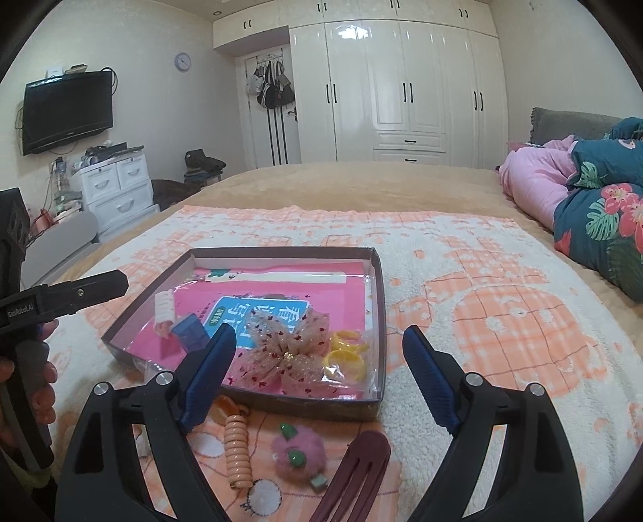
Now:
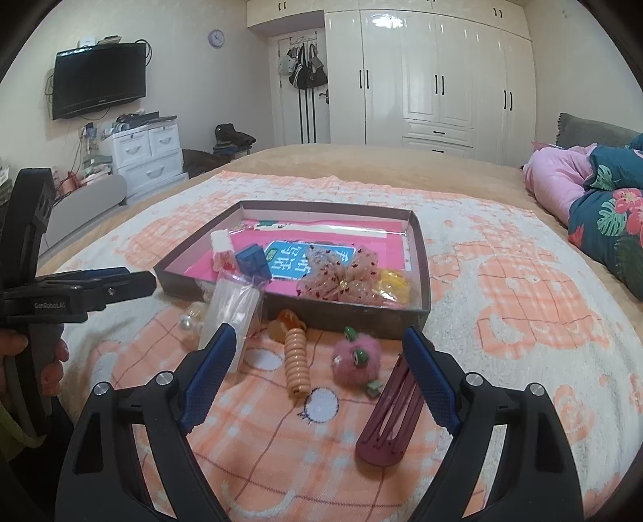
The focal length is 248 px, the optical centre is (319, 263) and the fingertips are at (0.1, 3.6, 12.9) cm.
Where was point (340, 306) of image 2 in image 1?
[275, 398]
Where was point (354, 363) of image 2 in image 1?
[290, 464]
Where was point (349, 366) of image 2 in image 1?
[285, 467]
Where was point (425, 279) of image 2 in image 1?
[383, 346]
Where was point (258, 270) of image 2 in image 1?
[198, 343]
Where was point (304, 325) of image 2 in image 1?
[245, 408]
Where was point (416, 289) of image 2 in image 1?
[375, 356]
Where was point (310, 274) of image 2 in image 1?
[248, 350]
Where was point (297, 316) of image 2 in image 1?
[234, 402]
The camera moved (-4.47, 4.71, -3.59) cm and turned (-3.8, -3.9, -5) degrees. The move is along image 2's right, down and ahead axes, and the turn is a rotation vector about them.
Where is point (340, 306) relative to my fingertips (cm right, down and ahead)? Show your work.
In image 1: (275, 398)
Lens distortion: too large to triangulate
Depth ≈ 19.9 cm
Right of the camera = (x - centre x) · depth / focal length = (340 - 319) · 19.9 / 248 = 1.7 cm
Down from the camera = (y - centre y) · depth / focal length = (306 - 263) · 19.9 / 248 = 3.5 cm
Offset = (right, down, depth) - fingertips = (1.7, 3.5, 19.9) - (0.1, 3.6, 12.9) = (1.6, -0.1, 7.0) cm
Would the fingertips close on that exact spot? no
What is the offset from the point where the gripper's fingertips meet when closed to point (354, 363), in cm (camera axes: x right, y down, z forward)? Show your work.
In image 1: (290, 464)
Lens distortion: too large to triangulate
Depth ≈ 16.1 cm
Right of the camera ≈ 2.4 cm
Down from the camera ≈ 6.9 cm
Offset = (right, down, depth) - fingertips = (2.4, 6.9, 16.1) - (0.1, 3.6, 12.9) = (2.3, 3.3, 3.2) cm
Would the fingertips close on that exact spot? no
